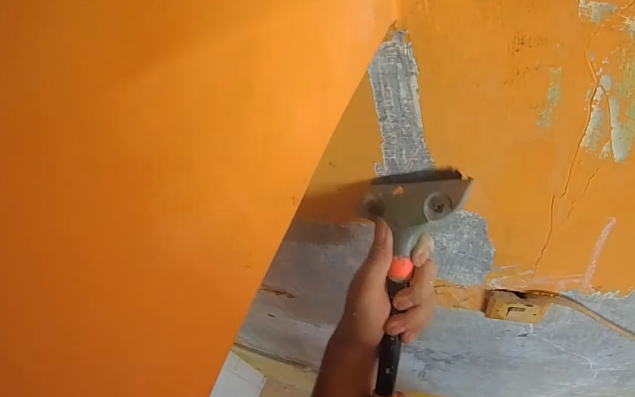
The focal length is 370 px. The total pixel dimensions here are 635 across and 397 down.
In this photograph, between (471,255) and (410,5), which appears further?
(471,255)

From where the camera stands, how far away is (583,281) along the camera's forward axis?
32.7cm

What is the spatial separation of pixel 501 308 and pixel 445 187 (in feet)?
0.79

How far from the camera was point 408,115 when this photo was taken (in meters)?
0.25

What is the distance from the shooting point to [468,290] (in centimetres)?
42.7

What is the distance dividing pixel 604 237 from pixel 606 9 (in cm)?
22.3

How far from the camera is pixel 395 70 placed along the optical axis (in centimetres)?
22.8

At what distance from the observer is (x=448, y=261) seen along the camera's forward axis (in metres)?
0.39

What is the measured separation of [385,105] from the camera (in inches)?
10.04

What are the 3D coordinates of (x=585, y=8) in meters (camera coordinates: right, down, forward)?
(0.141, -0.105, 0.139)

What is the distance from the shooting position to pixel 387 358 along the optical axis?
12.03 inches

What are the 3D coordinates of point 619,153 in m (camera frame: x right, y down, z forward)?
(0.215, -0.034, 0.197)

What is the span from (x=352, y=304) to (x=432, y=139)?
148 millimetres

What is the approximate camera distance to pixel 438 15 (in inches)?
7.26

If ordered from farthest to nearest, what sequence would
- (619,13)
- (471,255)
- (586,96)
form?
1. (471,255)
2. (586,96)
3. (619,13)

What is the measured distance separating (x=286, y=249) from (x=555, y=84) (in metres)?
0.41

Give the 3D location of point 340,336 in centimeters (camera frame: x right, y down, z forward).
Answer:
(1.9, 12.5, 31.5)

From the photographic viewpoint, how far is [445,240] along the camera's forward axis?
0.36 metres

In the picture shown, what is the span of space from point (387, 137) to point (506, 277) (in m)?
0.23

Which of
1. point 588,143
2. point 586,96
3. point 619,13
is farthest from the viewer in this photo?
point 588,143

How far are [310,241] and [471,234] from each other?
207 millimetres
